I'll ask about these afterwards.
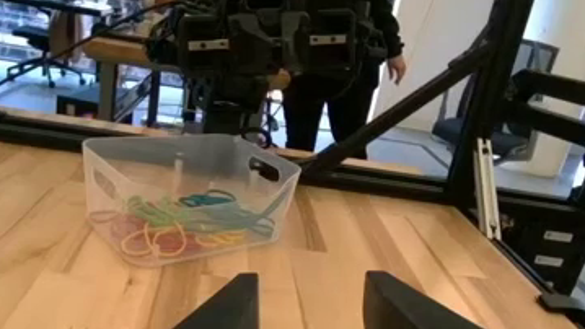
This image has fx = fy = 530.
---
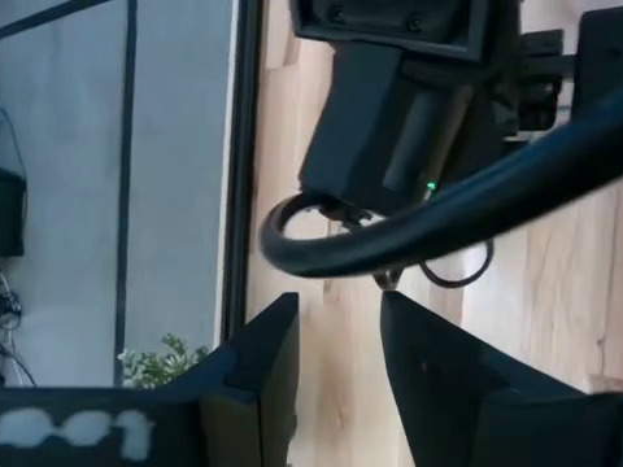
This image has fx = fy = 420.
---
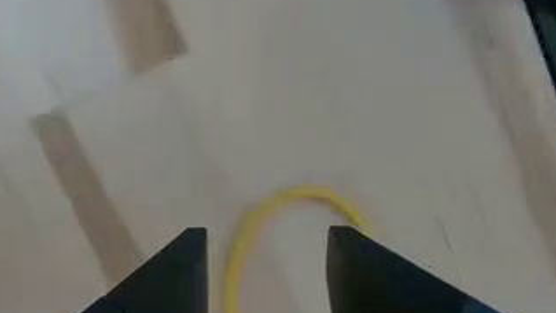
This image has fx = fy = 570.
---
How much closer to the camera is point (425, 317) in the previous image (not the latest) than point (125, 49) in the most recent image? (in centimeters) 5 cm
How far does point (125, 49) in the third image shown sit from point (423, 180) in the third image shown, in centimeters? 9 cm
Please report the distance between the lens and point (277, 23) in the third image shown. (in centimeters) 15 cm
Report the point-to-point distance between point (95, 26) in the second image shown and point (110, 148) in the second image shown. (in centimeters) 62 cm
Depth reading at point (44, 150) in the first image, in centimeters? 71 cm
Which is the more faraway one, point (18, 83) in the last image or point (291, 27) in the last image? Point (291, 27) in the last image
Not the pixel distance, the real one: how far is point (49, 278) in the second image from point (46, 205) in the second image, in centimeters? 40 cm
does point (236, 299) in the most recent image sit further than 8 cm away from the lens Yes
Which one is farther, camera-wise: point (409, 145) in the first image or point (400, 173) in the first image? Point (409, 145) in the first image
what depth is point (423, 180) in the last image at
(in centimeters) 17 cm
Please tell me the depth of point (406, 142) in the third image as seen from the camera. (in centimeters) 17 cm
